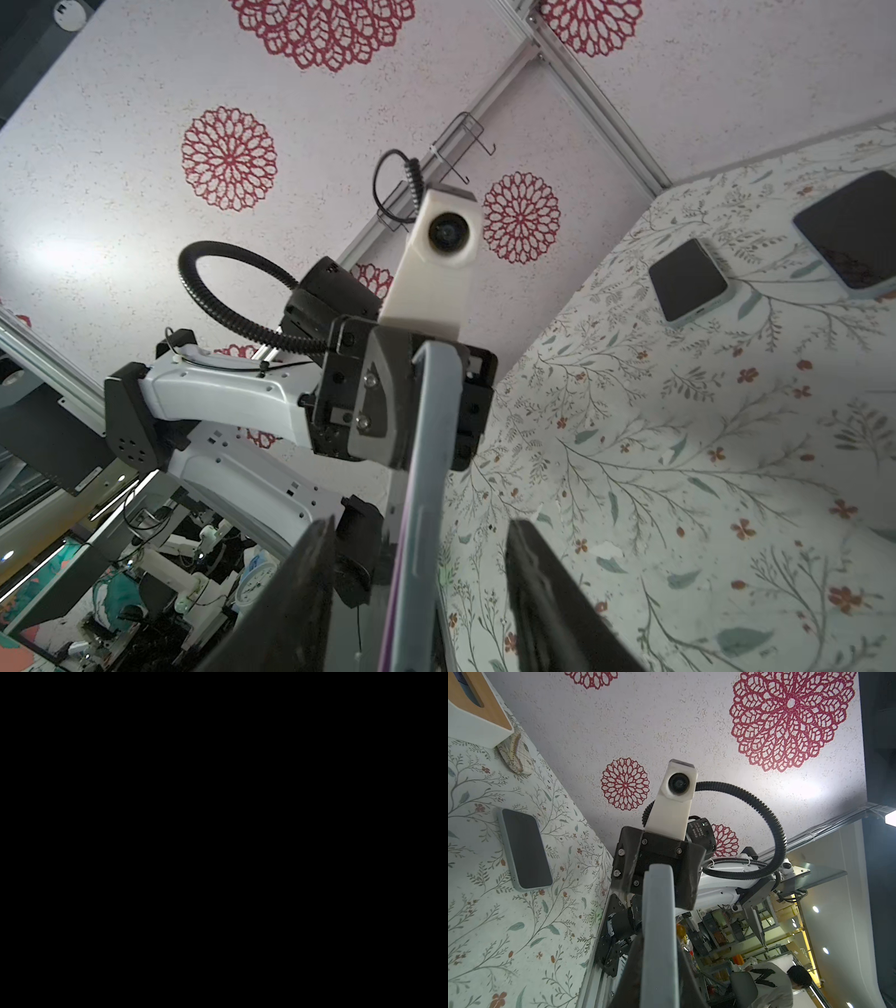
**Question:** Estimate the true distance between the point at (817, 363) and the phone case at (432, 430). No need to be exact.
**Answer:** 36 centimetres

**Question:** In this photo, does the point at (627, 39) lie less than 100 centimetres from the point the shot was taken from? Reply YES or NO.
**Answer:** YES

**Question:** How far is the point at (163, 86) to the point at (627, 39)? No need to be exact.
**Answer:** 80 centimetres

**Question:** How much distance separates the camera from the phone case at (432, 430)? No need to be exact.
**Answer:** 11 centimetres

**Question:** how far away is the point at (312, 319) from the camera in this shot
No need to be exact.
**Answer:** 27 centimetres

**Question:** Which one's further back, the point at (817, 363) or the point at (486, 136)?
**Answer:** the point at (486, 136)

**Question:** The point at (163, 86) or the point at (654, 620): which one is farther away from the camera?
**Answer:** the point at (163, 86)

**Question:** Guess how far the point at (629, 349) is from the lens. No need to be exact.
**Answer:** 51 centimetres

